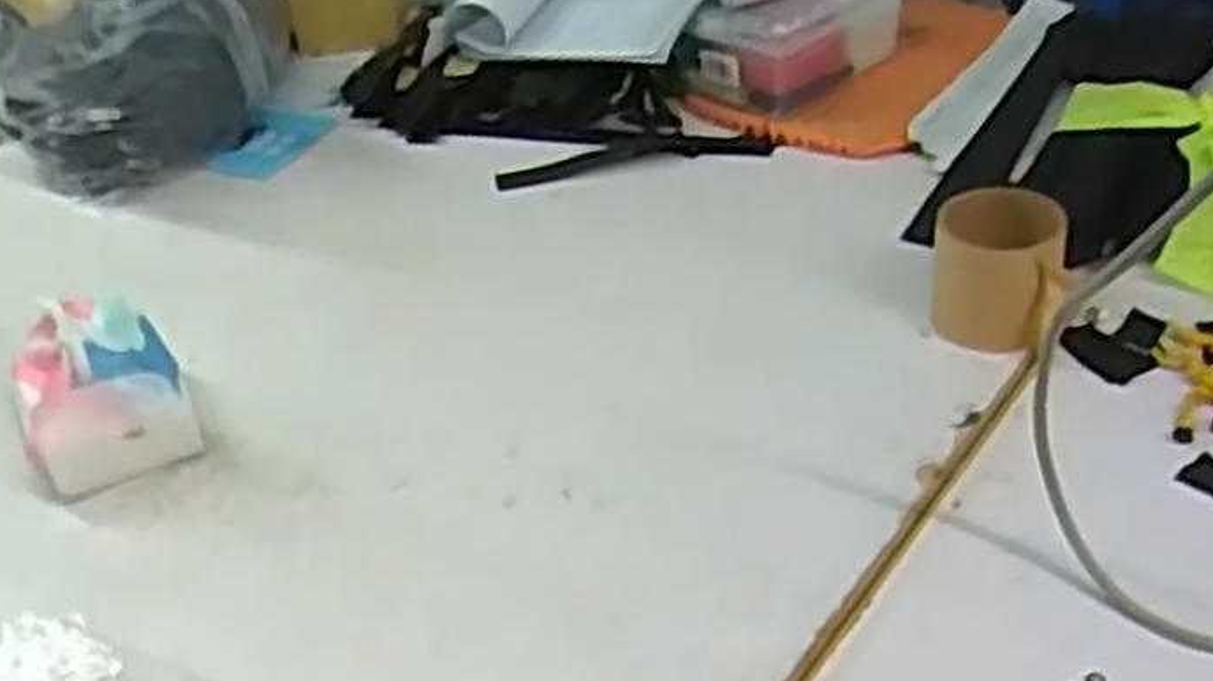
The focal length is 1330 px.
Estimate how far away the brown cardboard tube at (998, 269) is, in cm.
87.7
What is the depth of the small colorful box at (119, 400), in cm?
84.2
